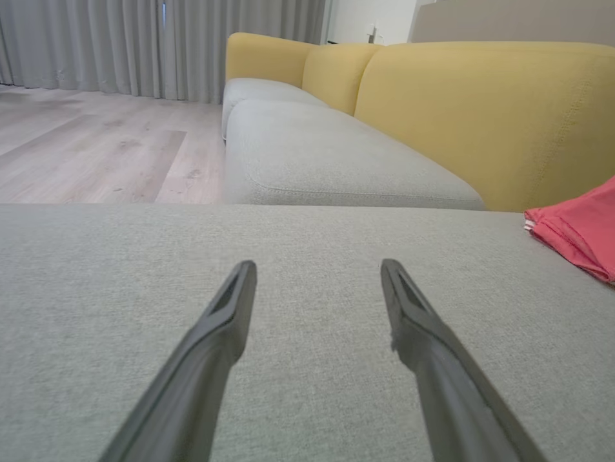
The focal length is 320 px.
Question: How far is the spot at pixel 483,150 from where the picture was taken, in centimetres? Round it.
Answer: The camera is 77 cm from the spot at pixel 483,150.

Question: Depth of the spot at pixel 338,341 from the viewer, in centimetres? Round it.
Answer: That's 20 cm.

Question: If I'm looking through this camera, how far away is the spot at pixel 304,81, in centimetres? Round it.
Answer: 249 cm, roughly.

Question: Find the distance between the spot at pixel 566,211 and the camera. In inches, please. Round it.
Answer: Looks like 15 in.

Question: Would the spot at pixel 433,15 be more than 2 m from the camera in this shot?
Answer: no

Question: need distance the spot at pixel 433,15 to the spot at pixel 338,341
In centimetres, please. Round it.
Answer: Somewhere around 176 cm.

